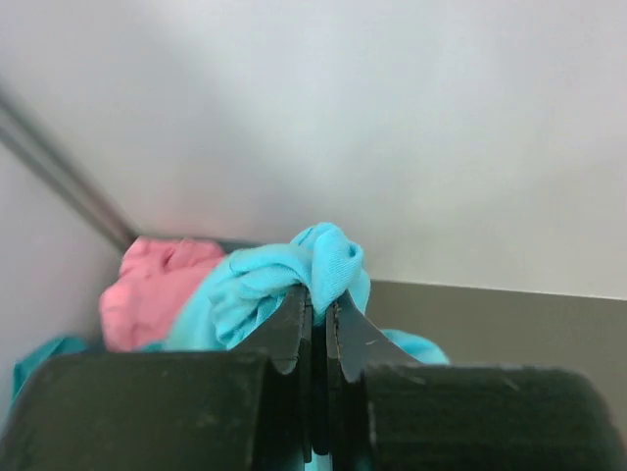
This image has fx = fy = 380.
distance camera point (341, 357)
1: 74 mm 2: 17 mm 3: 8 mm 4: 36 mm
1

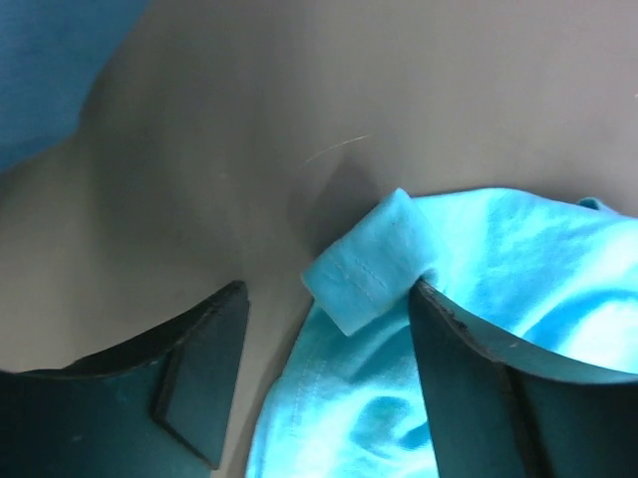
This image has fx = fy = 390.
distance camera point (179, 259)
1: 244 mm 2: 143 mm 3: 84 mm 4: 49 mm
2

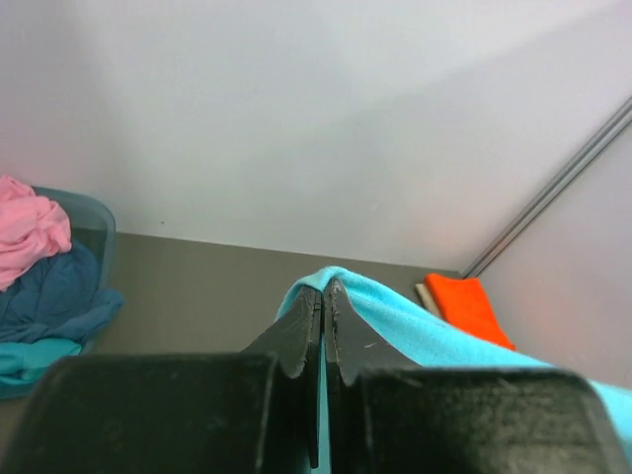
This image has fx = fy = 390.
distance camera point (491, 187)
1: 291 mm 2: 425 mm 3: 903 mm 4: 620 mm
3

